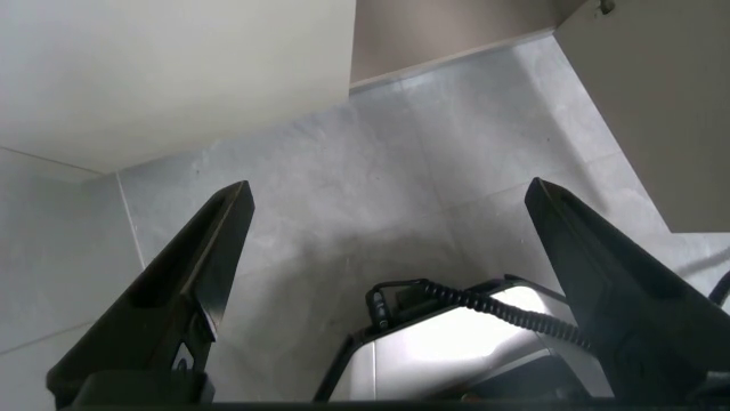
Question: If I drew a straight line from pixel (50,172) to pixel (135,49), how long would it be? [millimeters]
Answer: 279 millimeters

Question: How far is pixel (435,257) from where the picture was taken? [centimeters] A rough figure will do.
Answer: 71 centimeters

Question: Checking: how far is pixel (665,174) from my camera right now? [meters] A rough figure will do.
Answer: 0.59 meters

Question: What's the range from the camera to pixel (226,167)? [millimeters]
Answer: 678 millimeters

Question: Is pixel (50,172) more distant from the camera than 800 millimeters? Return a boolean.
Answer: false

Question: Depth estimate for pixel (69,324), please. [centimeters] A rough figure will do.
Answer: 45 centimeters

